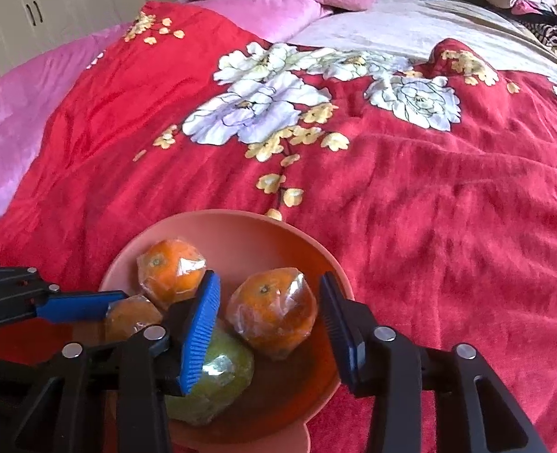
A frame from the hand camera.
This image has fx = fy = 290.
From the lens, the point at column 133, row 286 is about 0.17 m away.
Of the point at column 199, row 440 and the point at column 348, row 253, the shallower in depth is the point at column 199, row 440.
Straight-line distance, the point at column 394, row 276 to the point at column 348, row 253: 0.03 m.
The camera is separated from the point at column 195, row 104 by 0.33 m.
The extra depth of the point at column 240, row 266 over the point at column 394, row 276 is 0.02 m.
